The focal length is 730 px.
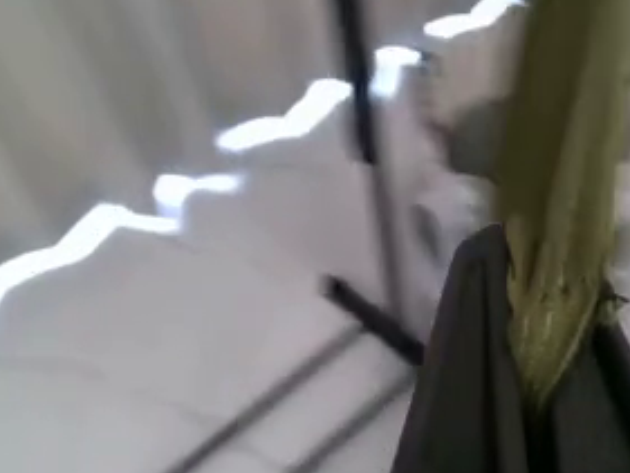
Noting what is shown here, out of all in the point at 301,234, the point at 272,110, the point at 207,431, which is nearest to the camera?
the point at 207,431

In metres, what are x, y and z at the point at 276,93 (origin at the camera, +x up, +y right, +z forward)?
(0.324, -0.073, 1.702)

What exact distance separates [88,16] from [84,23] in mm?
14

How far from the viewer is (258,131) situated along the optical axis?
1.730 metres

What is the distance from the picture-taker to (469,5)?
1.904 meters

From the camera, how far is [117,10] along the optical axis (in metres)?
1.367

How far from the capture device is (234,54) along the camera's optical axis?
5.187ft

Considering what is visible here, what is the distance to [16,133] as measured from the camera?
4.609ft

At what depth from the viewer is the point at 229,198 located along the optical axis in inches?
64.37

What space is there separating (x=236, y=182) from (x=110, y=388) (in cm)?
53.3

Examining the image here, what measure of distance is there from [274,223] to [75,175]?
1.287ft

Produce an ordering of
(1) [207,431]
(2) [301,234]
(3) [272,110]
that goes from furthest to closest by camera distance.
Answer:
(3) [272,110] > (2) [301,234] > (1) [207,431]

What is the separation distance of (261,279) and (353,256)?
185mm

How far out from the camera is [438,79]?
108.5 cm

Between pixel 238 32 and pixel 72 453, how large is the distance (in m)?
0.864

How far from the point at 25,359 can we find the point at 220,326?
0.353 meters

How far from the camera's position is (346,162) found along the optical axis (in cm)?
165.7

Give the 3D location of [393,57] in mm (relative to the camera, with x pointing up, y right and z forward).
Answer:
(451, 208, 1836)

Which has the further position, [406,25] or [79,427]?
[406,25]

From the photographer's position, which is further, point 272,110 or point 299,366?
point 272,110

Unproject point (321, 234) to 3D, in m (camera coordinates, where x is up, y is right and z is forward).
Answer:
(0.004, 0.025, 1.521)

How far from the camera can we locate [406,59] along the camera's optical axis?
1.848 m
